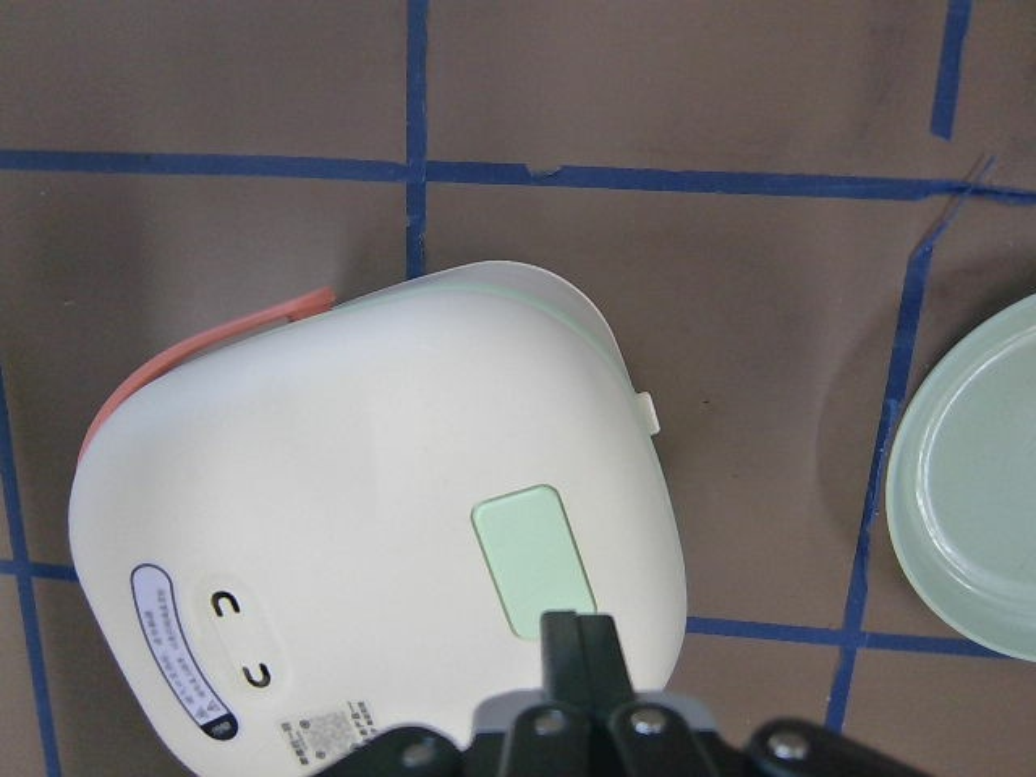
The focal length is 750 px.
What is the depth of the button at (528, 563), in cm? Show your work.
True size ≈ 2.6 cm
Opposite edges: (491, 576), (577, 547)
Size in pixels = √((577 − 491)² + (576 − 547)²) = 91 px
Distance from the camera = focal length × true size / size in pixels = 750 × 2.6 / 91 = 21.4 cm
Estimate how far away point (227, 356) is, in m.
0.23
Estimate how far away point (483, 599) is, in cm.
21.7
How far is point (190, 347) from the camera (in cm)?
25.0
